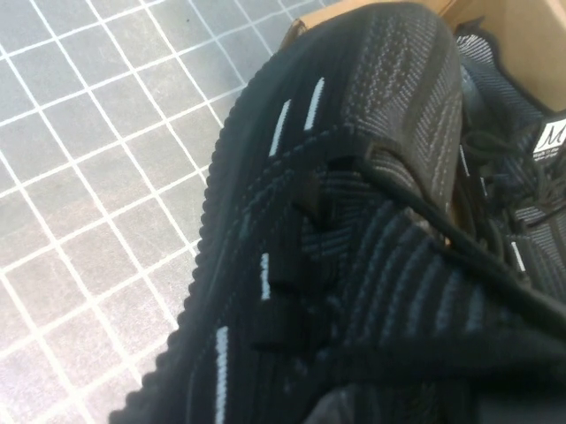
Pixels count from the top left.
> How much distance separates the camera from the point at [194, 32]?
Close to 458 millimetres.
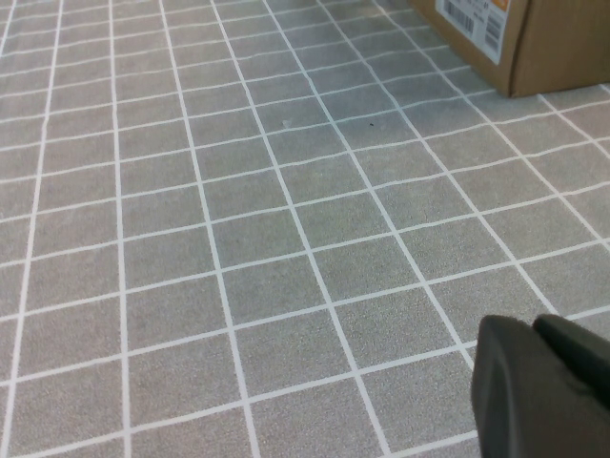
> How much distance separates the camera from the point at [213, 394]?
Close to 245 millimetres.
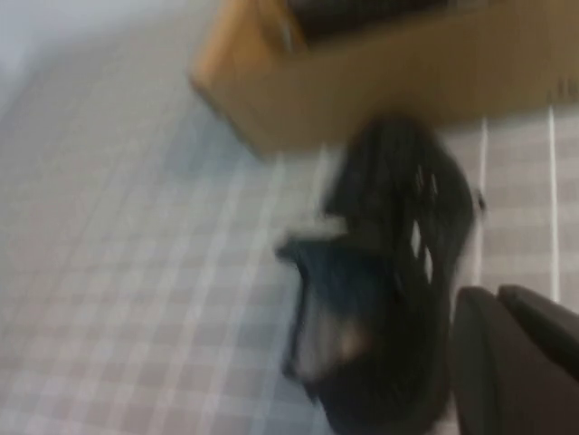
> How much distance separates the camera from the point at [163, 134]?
Close to 691 millimetres.
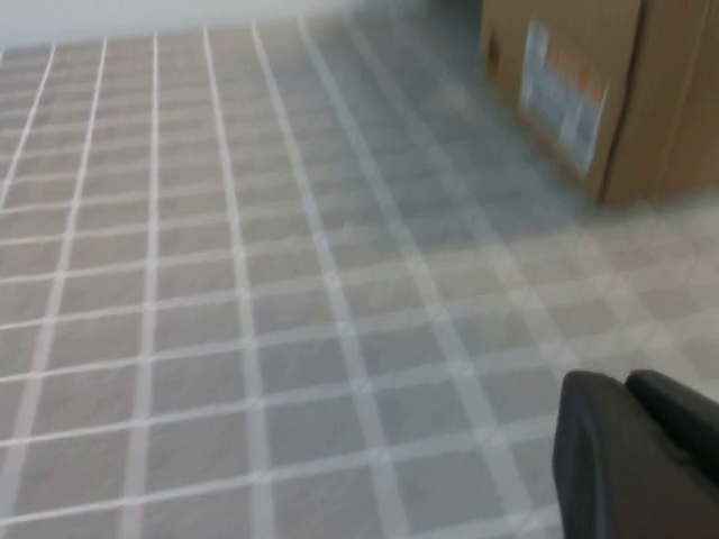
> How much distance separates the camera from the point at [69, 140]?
Close to 508 millimetres.
